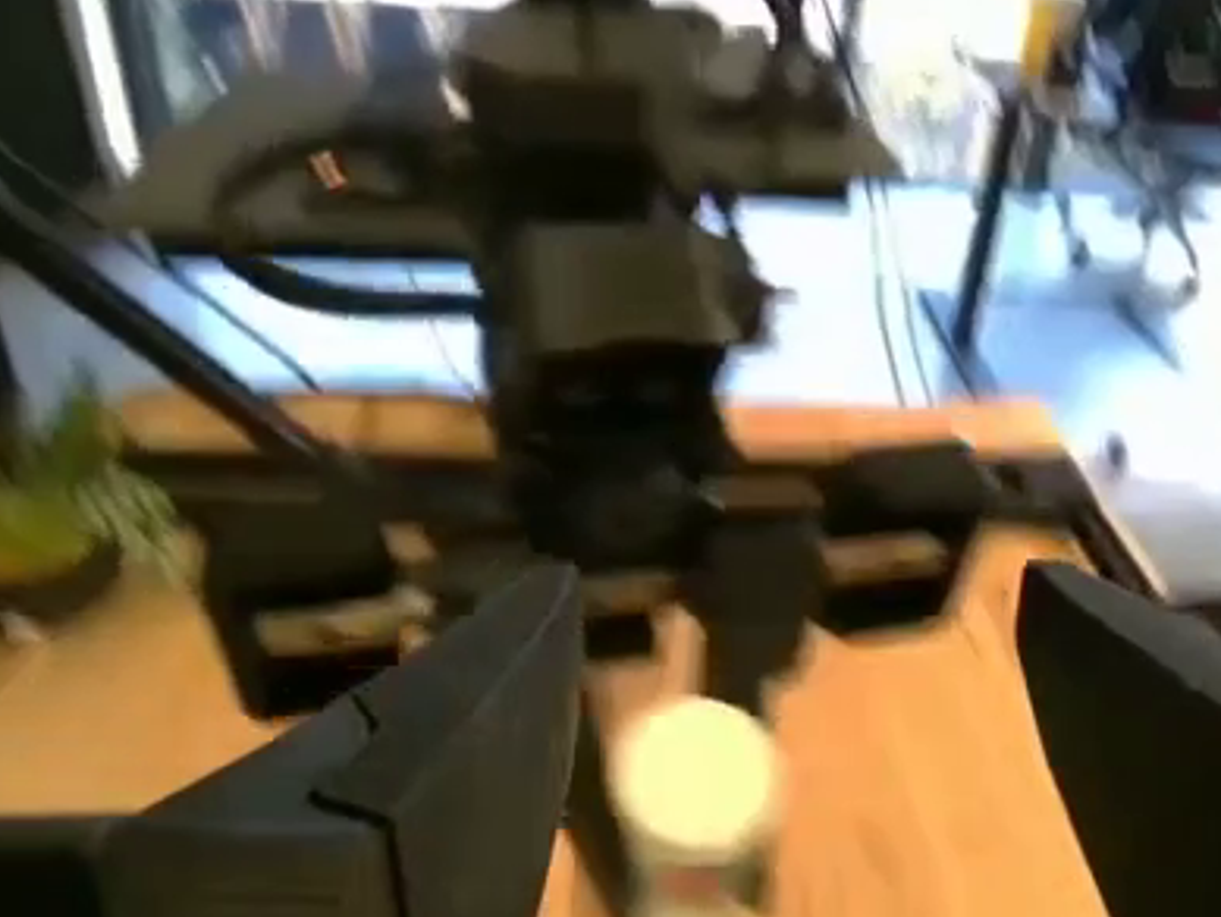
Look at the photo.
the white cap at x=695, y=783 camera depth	16.6 cm
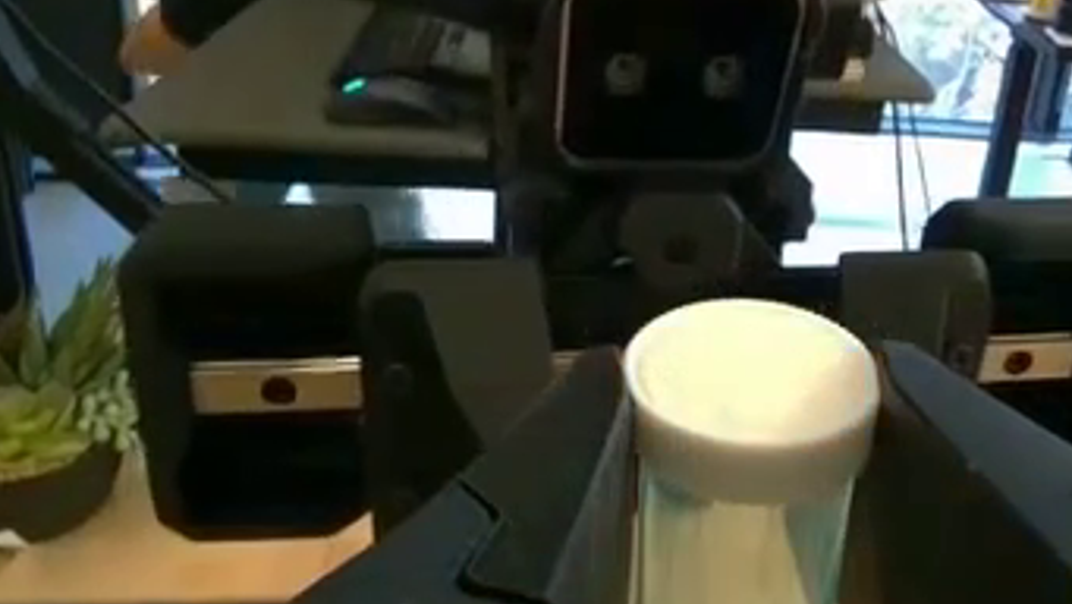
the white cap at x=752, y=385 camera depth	9.3 cm
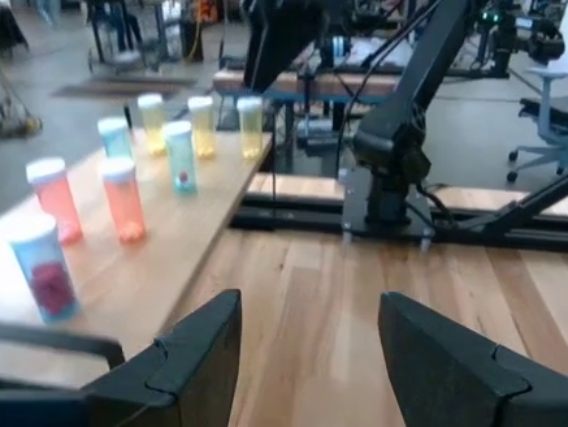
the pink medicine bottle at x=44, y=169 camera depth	30.2 cm
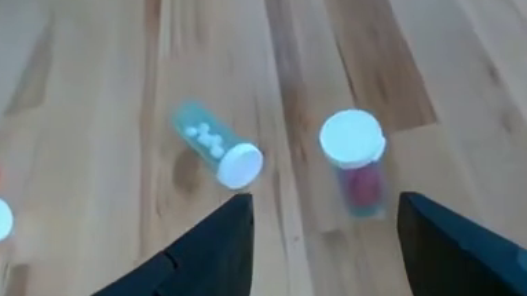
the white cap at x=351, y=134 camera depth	18.9 cm
